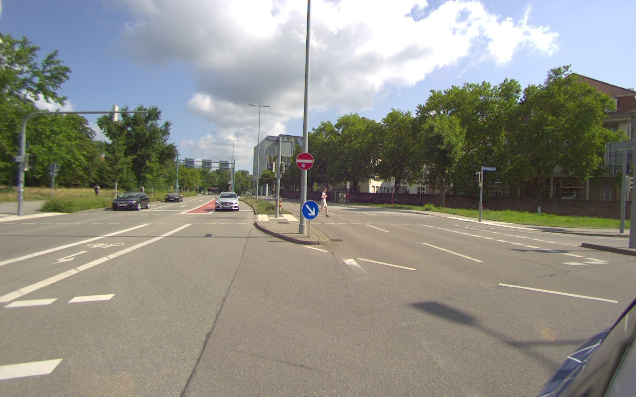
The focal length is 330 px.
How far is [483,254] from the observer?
8.02 meters

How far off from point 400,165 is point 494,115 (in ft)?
51.6

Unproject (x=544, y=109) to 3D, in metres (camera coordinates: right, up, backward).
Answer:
(33.69, 12.06, -48.09)

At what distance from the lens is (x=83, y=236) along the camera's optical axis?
10668 mm

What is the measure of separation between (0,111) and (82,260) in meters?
31.6

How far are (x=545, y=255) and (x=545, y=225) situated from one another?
1477 centimetres

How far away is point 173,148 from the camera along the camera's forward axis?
236ft

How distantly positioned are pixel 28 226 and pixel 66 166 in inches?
841

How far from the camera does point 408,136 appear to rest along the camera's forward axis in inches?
2291

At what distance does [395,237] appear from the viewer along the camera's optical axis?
11.3 meters

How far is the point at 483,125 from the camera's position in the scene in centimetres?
4584

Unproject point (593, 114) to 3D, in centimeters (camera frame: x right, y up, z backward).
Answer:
(3292, 908, -3864)

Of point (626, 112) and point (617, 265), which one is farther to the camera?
point (626, 112)

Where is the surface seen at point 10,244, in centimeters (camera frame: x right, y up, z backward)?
(-817, -130, -886)

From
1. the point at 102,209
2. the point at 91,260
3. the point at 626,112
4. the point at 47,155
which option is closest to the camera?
the point at 91,260

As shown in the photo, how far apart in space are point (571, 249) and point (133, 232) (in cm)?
1388

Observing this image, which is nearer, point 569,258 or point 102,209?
point 569,258

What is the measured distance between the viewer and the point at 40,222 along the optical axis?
1465cm

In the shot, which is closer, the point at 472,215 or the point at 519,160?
the point at 472,215

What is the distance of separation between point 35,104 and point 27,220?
24894 millimetres

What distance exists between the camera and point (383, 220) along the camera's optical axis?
737 inches

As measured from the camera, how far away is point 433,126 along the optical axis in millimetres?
35173

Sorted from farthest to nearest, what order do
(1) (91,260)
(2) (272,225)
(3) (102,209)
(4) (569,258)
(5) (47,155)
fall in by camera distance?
(5) (47,155), (3) (102,209), (2) (272,225), (4) (569,258), (1) (91,260)
